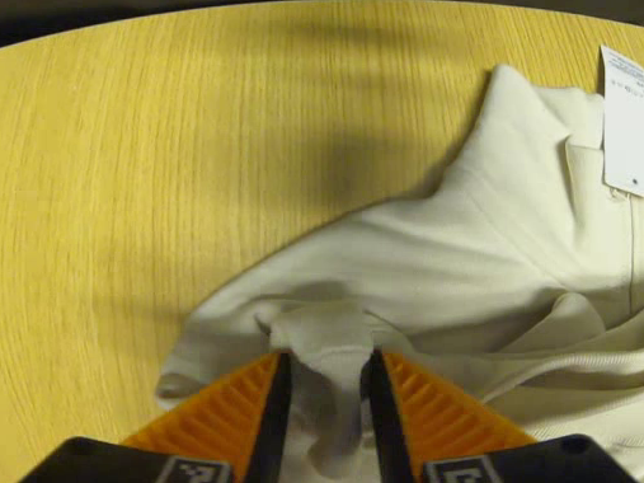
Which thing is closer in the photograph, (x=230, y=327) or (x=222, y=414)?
(x=222, y=414)

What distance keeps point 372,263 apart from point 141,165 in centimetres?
11.9

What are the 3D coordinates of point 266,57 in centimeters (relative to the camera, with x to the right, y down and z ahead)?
(-2.8, -9.9, 17.5)

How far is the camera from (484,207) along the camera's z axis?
160mm

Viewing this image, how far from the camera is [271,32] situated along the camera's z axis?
0.174 m

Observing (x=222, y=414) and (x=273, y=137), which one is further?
(x=273, y=137)

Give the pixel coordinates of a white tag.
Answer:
[630,123]

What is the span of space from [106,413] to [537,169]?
0.264 m

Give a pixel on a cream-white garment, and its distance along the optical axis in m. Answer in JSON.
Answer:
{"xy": [520, 270], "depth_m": 0.165}

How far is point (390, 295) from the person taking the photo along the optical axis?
163mm

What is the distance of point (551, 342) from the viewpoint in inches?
6.04

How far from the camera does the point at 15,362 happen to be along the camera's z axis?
0.187 m

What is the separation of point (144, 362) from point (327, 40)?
20.3 centimetres

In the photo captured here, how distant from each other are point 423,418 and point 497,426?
0.065ft

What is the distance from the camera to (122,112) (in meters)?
0.178

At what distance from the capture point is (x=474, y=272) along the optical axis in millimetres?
165

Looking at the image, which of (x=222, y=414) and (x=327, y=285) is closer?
(x=222, y=414)

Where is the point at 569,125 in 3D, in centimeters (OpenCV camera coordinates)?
(12.2, -6.1, 16.6)

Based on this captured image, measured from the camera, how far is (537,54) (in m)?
0.171

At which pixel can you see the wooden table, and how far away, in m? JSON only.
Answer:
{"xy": [102, 144], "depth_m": 0.180}
